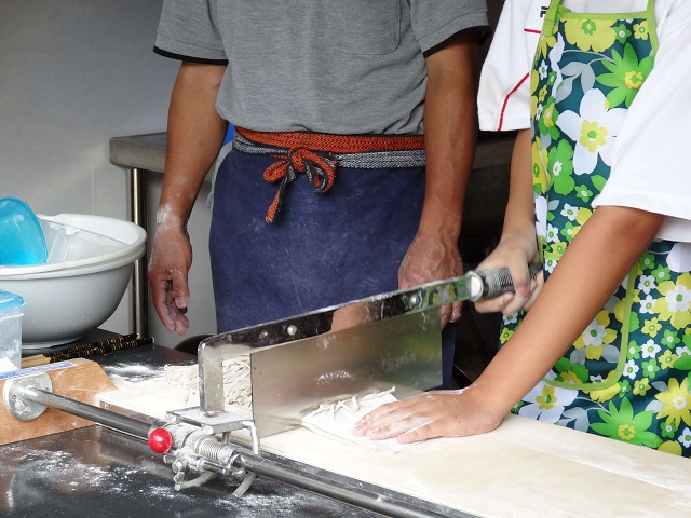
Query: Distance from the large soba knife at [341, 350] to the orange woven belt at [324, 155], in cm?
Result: 63.8 cm
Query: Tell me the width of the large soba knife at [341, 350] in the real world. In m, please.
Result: 0.119 m
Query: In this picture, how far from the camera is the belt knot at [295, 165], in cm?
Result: 276.0 cm
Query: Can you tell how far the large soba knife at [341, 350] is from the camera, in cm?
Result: 219.2 cm
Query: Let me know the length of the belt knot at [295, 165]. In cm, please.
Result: 15.4 cm
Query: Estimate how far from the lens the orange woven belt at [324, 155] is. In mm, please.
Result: 2756 mm
